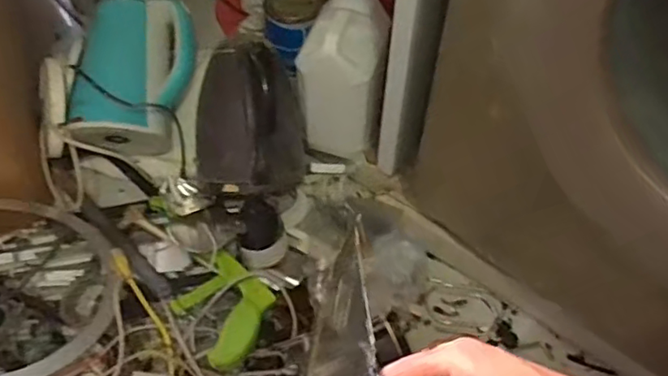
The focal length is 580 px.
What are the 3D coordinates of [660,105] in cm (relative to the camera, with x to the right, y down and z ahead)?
(28.5, -7.3, 51.8)

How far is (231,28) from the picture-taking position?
1.09 metres

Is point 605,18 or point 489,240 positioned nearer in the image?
point 605,18

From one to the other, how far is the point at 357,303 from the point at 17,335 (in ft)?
1.40

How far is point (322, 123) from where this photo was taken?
2.785ft

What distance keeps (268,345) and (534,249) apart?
35.2 cm

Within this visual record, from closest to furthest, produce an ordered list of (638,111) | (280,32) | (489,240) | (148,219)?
1. (638,111)
2. (489,240)
3. (148,219)
4. (280,32)

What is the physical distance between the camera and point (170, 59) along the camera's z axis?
887 mm

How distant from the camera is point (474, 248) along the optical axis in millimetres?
791

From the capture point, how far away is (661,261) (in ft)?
1.77

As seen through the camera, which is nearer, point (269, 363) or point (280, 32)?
point (269, 363)

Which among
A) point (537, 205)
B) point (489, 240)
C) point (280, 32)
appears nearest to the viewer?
point (537, 205)

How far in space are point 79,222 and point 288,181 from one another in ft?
0.97

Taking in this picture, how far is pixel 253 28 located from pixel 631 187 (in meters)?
0.70

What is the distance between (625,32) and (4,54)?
78.8 cm

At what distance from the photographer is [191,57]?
0.90 m

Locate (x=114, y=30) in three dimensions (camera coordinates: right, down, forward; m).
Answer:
(-0.348, -0.250, 0.900)

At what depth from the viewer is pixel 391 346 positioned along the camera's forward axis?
0.74m

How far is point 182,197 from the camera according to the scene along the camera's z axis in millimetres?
823

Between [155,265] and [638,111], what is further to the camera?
[155,265]

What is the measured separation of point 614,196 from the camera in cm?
53.2

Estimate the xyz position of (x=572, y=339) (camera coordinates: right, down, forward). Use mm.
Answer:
(324, 205, 823)
